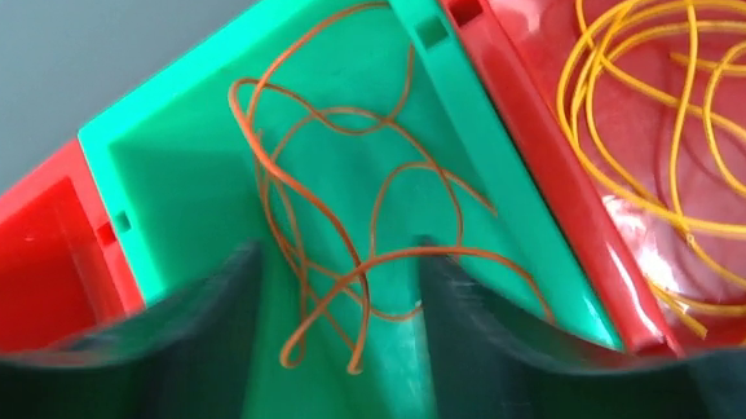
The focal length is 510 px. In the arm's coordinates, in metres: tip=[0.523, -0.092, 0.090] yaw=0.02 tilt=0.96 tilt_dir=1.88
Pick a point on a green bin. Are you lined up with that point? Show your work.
Green bin: at (159, 175)
Spot straight below the gripper: (402, 231)
Offset right in the image ≈ -0.071 m
Offset up in the image ≈ 0.021 m
Image right, in the arm's axes = (cos(yaw), sin(yaw)) = (cos(0.02), sin(0.02)) = (1.000, 0.020)
Image up, in the arm's axes = (-sin(yaw), cos(yaw)) = (-0.020, 1.000)
Move = offset right × image right + offset up × image up = -0.071 × (1.000, 0.020) + 0.021 × (-0.020, 1.000) = (-0.071, 0.020) m
Goal = tip + move = (0.523, -0.092) + (-0.071, 0.020) = (0.452, -0.072) m
Distance to move = √((-0.071)² + 0.020²) = 0.074 m
Lined up (within 0.02 m)? 0.074 ≥ 0.02, so no
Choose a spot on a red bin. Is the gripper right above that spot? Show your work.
Red bin: at (495, 60)
Spot straight below the gripper: (402, 231)
Offset right in the image ≈ 0.046 m
Offset up in the image ≈ 0.048 m
Image right, in the arm's axes = (cos(yaw), sin(yaw)) = (cos(0.02), sin(0.02)) = (1.000, 0.020)
Image up, in the arm's axes = (-sin(yaw), cos(yaw)) = (-0.020, 1.000)
Move = offset right × image right + offset up × image up = 0.046 × (1.000, 0.020) + 0.048 × (-0.020, 1.000) = (0.045, 0.049) m
Goal = tip + move = (0.523, -0.092) + (0.045, 0.049) = (0.568, -0.043) m
Distance to move = √(0.045² + 0.049²) = 0.067 m
Lined up (within 0.02 m)? 0.067 ≥ 0.02, so no
